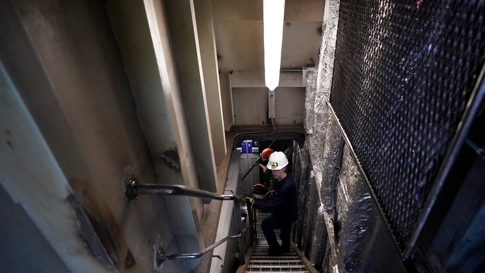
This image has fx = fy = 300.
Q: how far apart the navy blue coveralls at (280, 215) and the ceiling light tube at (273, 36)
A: roughly 279.2 centimetres
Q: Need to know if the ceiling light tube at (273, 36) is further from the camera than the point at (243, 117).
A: no
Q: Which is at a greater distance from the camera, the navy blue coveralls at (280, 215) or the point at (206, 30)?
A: the navy blue coveralls at (280, 215)
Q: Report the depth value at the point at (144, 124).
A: roughly 192.3 centimetres
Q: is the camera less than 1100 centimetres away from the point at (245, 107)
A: yes
